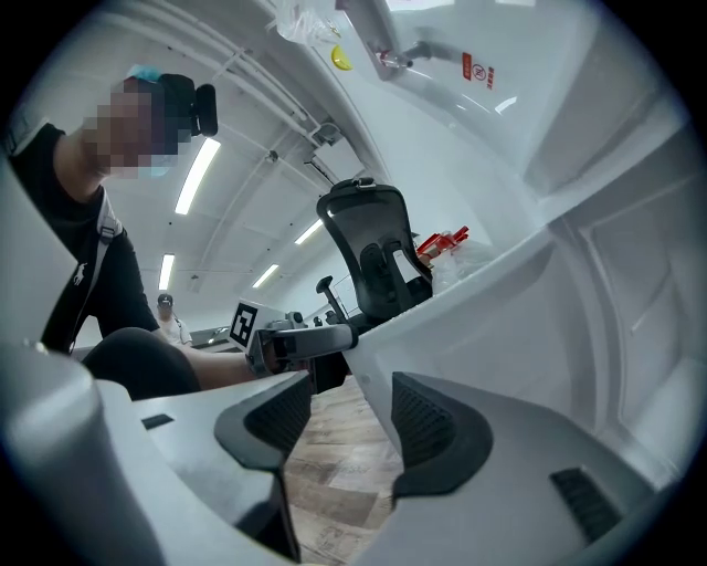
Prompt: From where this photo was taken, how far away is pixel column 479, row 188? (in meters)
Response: 0.591 m.

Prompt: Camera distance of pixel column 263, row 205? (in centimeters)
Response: 309.4 cm.

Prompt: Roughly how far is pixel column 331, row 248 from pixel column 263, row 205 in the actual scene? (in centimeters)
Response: 232.1 cm.

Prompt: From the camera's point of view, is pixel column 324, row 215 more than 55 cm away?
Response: Yep.

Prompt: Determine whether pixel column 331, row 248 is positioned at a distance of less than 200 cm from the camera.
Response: Nope.

